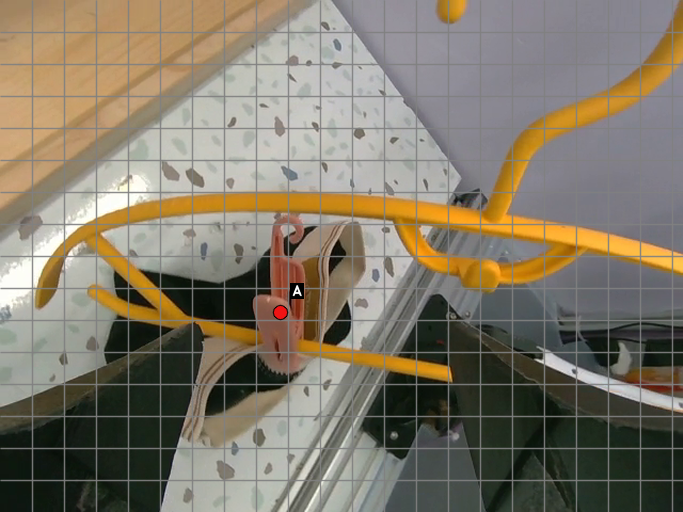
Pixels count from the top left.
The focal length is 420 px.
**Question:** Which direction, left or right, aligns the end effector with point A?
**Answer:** Left.

